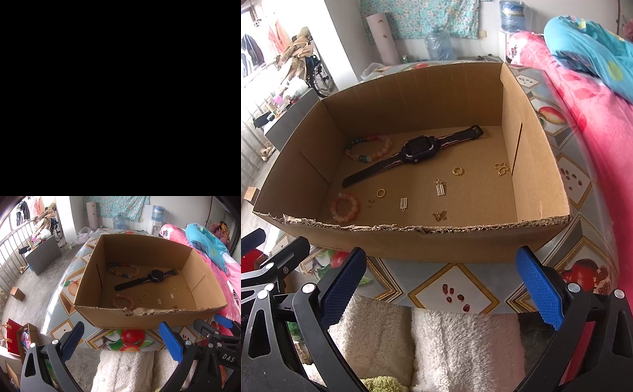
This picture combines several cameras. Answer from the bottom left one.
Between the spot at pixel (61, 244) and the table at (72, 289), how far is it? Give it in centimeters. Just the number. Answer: 186.3
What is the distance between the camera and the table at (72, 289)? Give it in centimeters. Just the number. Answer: 24.1
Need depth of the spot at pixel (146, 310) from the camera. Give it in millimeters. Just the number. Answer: 106
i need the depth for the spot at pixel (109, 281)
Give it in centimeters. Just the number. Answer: 26.3
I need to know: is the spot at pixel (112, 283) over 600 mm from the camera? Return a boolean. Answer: false
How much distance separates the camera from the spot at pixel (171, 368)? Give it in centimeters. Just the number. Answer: 16.1
